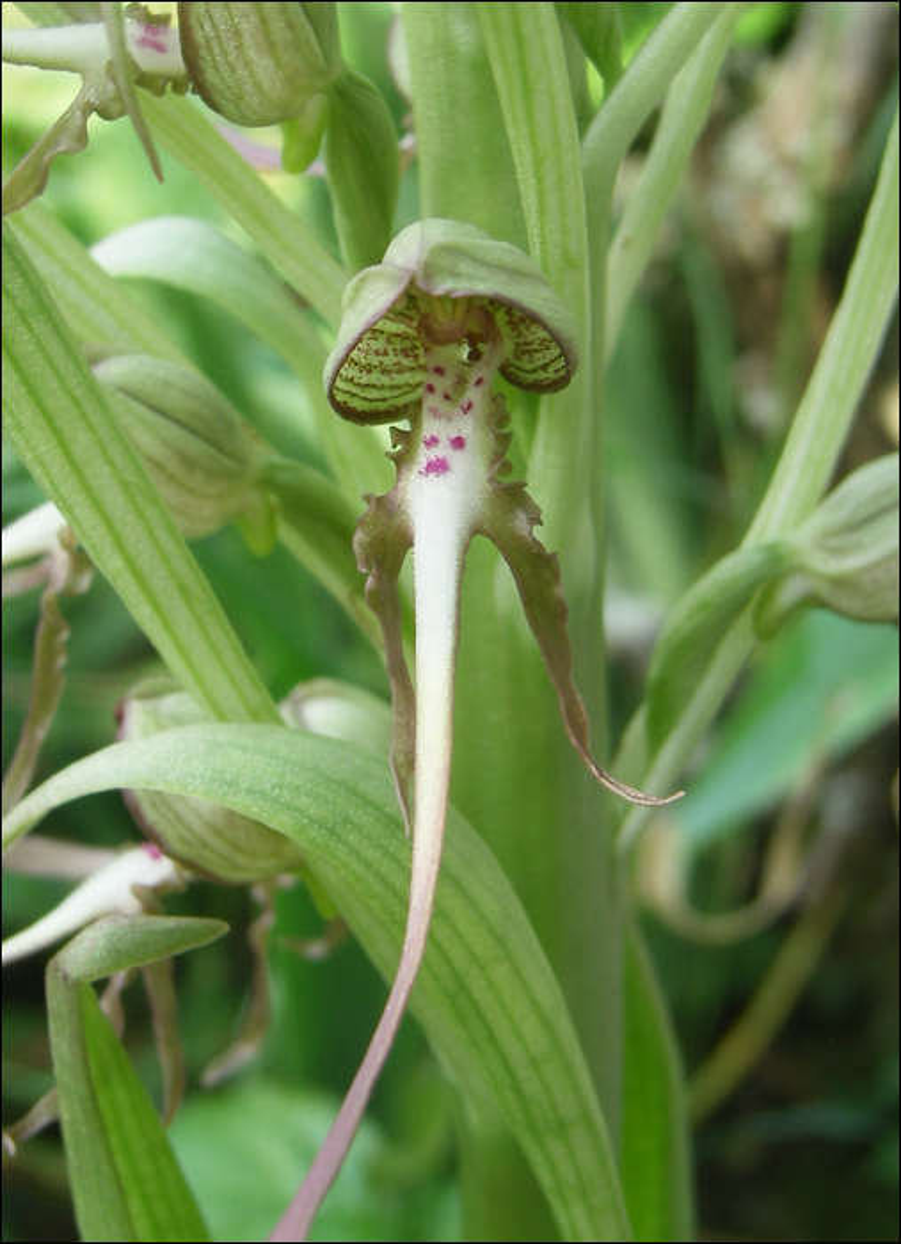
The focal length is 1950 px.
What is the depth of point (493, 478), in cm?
9.0
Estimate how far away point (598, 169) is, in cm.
9.6
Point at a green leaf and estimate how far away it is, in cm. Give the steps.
Pixel: (114, 1090)
Endpoints: (103, 919), (125, 1239)
Apparent size = sqrt((125 - 103)**2 + (1239 - 919)**2) = 321 px
True size ~ 1.7 cm
Depth = focal length * true size / apparent size = 1950 * 1.7 / 321 = 10.3 cm
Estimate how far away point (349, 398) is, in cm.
9.2
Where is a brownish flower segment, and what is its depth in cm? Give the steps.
Pixel: (436, 512)
Endpoints: (301, 1237), (471, 228)
Apparent size = sqrt((471 - 301)**2 + (1237 - 228)**2) = 1023 px
True size ~ 4.7 cm
Depth = focal length * true size / apparent size = 1950 * 4.7 / 1023 = 9.0 cm
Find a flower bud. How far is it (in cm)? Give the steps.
Pixel: (192, 816)
Endpoints: (128, 695), (249, 880)
Apparent size = sqrt((249 - 128)**2 + (880 - 695)**2) = 221 px
True size ~ 1.2 cm
Depth = focal length * true size / apparent size = 1950 * 1.2 / 221 = 10.6 cm
